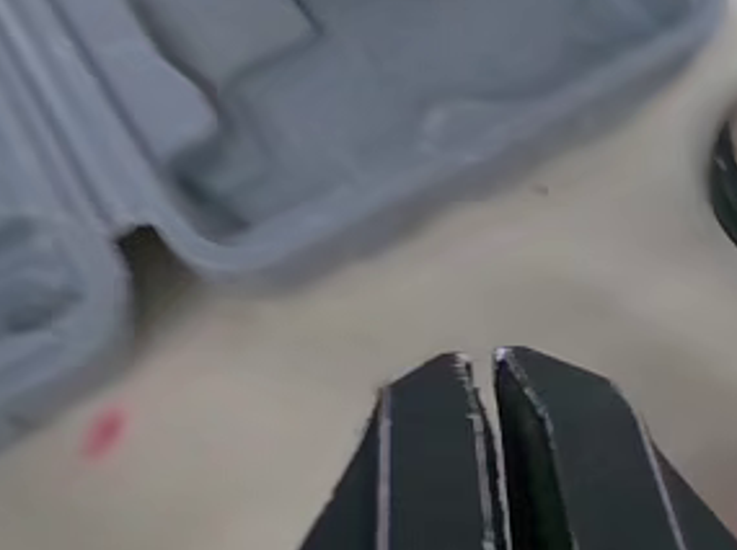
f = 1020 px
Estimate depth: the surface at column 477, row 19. About 21.8 cm.
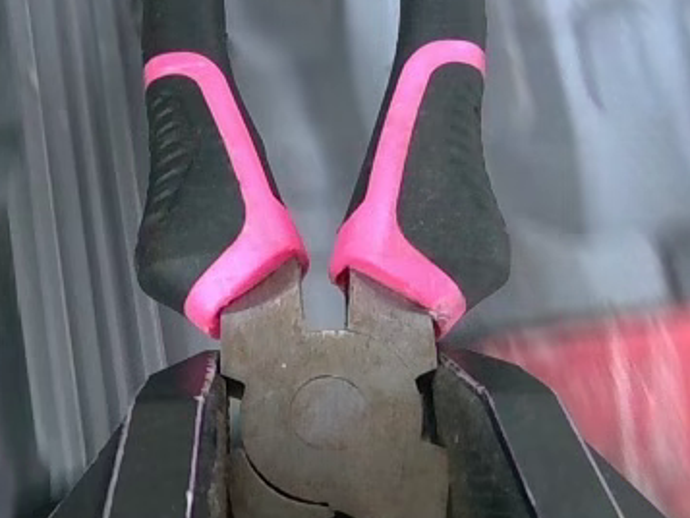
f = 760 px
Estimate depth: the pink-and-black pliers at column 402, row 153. About 9.5 cm.
